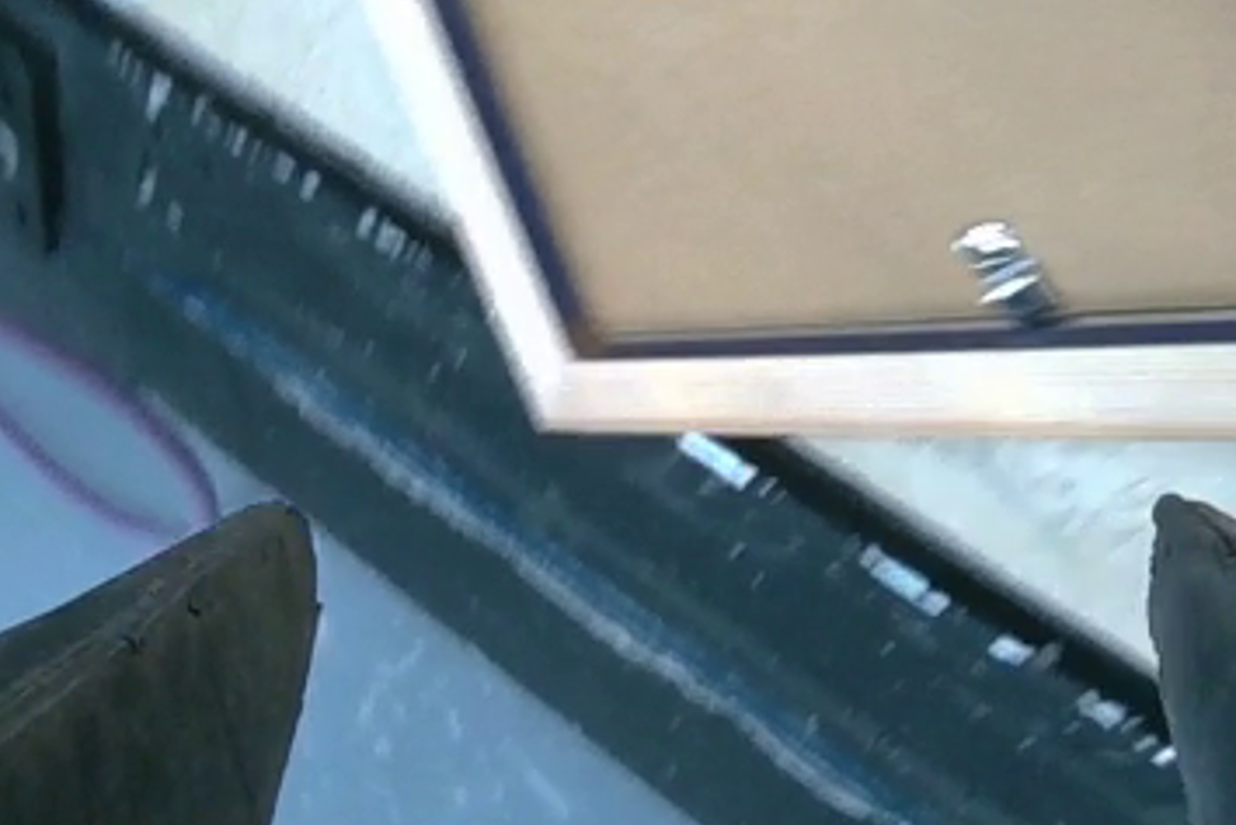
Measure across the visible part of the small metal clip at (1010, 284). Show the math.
Actual size ≈ 1.8 cm
Opposite edges: (980, 222), (1031, 325)
Apparent size = sqrt((1031 - 980)^2 + (325 - 222)^2) = 115 px
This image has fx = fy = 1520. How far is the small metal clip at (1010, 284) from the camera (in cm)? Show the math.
Depth = focal length * actual size / apparent size = 1520 * 1.8 / 115 = 23.8 cm
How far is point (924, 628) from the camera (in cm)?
29.0
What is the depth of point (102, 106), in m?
0.375
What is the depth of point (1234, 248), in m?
0.214
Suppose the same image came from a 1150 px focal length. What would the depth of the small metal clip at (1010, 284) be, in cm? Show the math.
Depth = focal length * actual size / apparent size = 1150 * 1.8 / 115 = 18.0 cm
